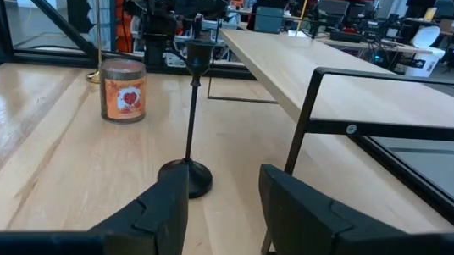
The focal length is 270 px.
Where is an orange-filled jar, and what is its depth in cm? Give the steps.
Location: (123, 80)
Endpoints: (122, 59), (122, 123)
Apparent size = 123 − 59 = 64 px
Physical size ≈ 10.9 cm
Distance from the camera = focal length × physical size / apparent size = 270 × 10.9 / 64 = 46.0 cm
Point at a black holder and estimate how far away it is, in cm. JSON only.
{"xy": [200, 47], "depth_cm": 26.1}
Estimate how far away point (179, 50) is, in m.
0.705
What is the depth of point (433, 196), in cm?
34.7
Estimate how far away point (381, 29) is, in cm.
254.2
